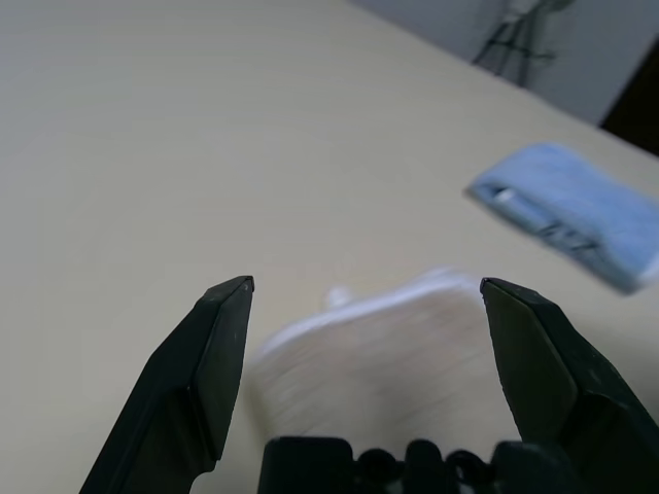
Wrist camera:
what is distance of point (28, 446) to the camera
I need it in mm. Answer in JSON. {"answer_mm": 181}
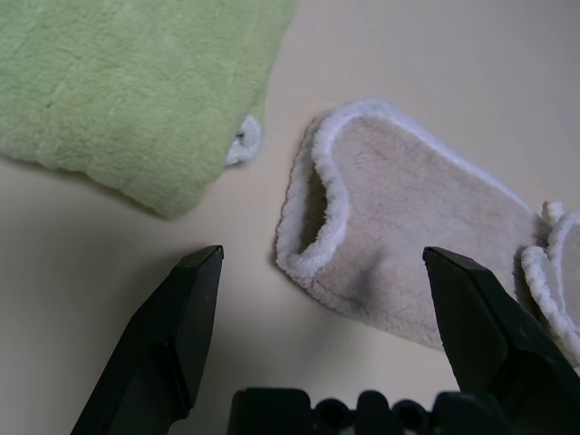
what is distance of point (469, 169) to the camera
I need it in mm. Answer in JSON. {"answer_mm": 233}
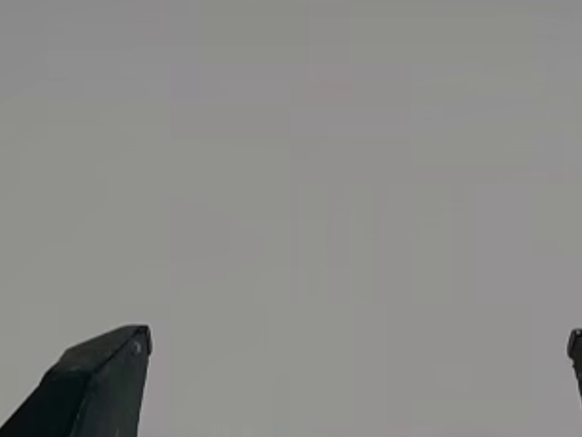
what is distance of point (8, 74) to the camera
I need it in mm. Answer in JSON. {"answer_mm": 387}
